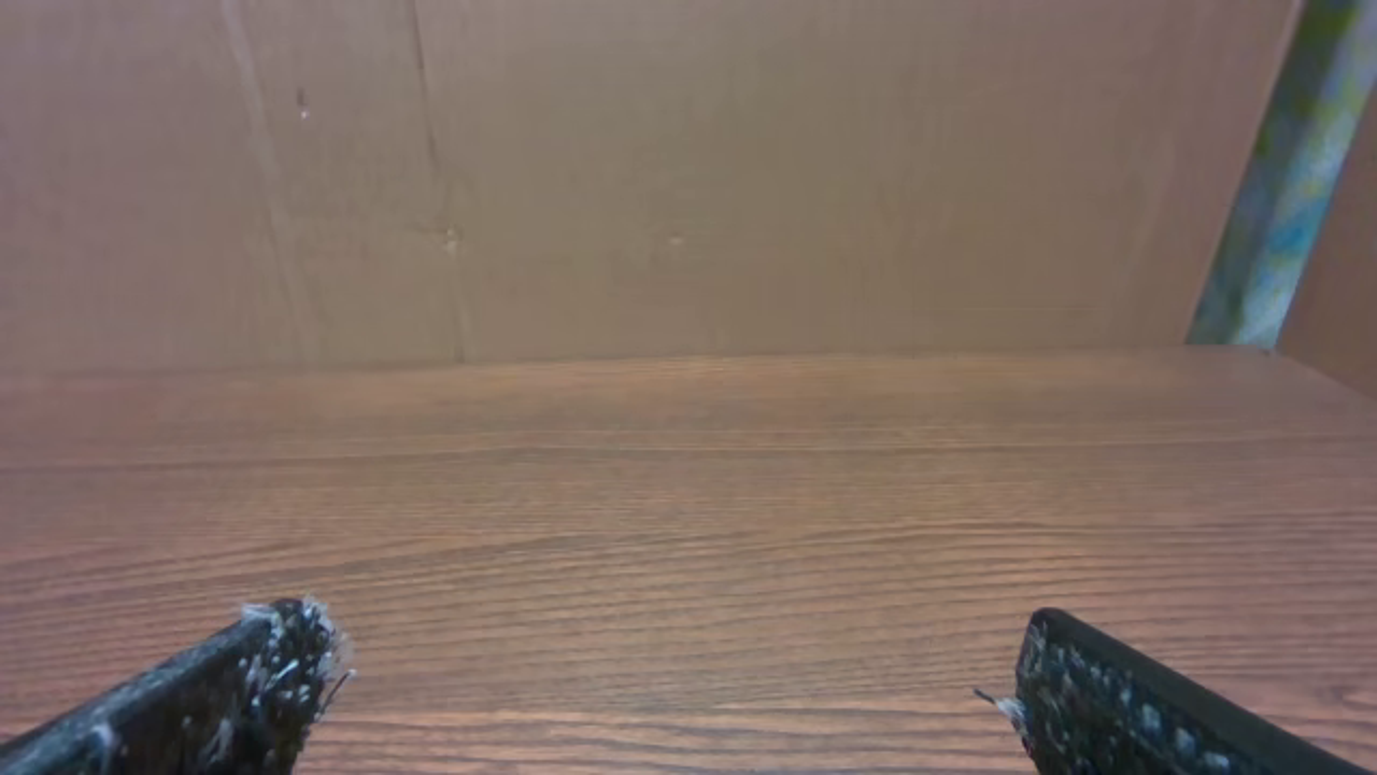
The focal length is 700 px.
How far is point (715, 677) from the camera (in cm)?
31.3
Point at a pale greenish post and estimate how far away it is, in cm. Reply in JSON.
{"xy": [1292, 175], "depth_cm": 59.0}
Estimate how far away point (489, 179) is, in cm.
57.7
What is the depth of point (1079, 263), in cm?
61.5
